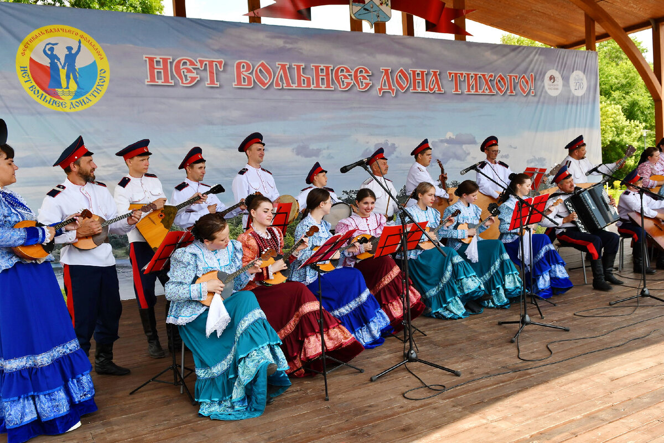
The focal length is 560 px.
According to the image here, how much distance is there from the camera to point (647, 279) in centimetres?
635

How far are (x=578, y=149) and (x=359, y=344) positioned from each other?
4.90 metres

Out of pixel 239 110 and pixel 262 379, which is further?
pixel 239 110

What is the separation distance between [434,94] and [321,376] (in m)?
5.98

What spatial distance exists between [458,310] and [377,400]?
6.97ft

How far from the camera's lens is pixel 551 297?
5.80 meters

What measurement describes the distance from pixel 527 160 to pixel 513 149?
0.36 metres

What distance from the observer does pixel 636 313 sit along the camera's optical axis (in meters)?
4.93

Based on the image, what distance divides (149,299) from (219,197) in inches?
109

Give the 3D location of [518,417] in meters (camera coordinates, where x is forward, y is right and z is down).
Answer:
(2.97, 1.00, 1.05)

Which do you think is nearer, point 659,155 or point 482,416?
point 482,416

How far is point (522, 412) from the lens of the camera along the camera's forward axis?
3033 millimetres

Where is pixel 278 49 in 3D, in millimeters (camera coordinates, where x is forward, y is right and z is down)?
(7395, -717, -2284)

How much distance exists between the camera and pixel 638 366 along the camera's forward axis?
361 cm

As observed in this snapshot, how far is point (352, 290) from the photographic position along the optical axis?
4375 mm

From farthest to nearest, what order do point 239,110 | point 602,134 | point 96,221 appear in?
point 602,134 → point 239,110 → point 96,221

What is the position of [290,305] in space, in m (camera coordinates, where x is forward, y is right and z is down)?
(3.80, -0.29, 0.58)

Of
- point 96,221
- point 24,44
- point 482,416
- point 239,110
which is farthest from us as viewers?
point 239,110

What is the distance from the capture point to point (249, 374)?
320 centimetres

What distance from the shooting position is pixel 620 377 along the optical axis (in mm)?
3453

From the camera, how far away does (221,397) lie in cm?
332

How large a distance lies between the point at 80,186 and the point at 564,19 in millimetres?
10178

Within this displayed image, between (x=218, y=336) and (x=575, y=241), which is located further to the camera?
(x=575, y=241)
